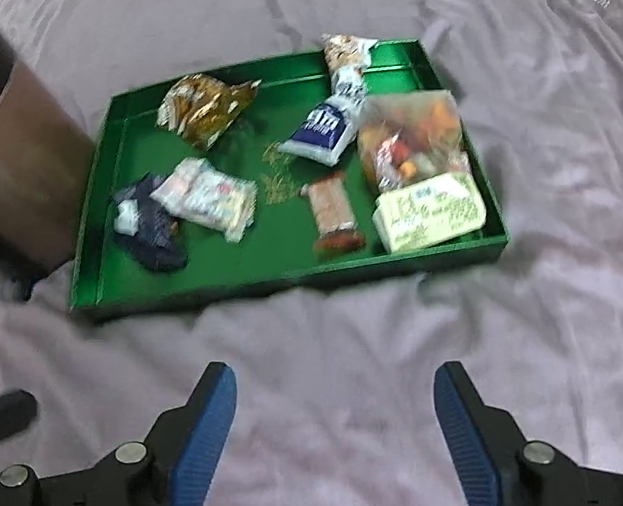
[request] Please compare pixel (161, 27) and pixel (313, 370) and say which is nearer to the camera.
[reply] pixel (313, 370)
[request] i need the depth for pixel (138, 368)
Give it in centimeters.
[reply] 24.0
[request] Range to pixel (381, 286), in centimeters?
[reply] 25.5
